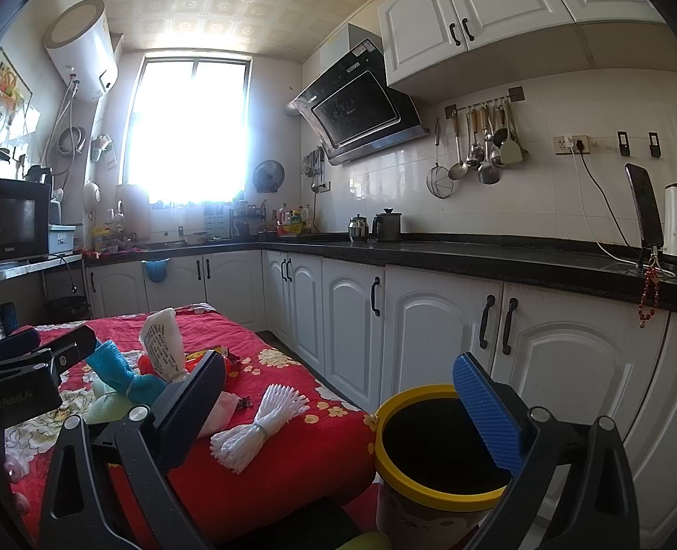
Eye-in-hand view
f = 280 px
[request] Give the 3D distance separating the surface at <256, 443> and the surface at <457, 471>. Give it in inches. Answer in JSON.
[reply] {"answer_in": 17.6}
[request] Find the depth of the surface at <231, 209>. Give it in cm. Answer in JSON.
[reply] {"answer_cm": 222.6}
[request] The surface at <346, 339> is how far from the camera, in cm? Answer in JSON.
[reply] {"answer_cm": 108.8}
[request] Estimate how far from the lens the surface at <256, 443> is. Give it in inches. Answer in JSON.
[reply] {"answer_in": 9.7}
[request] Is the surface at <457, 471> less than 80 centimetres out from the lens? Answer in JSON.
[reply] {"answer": true}
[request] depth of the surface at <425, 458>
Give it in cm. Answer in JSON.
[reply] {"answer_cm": 45.9}
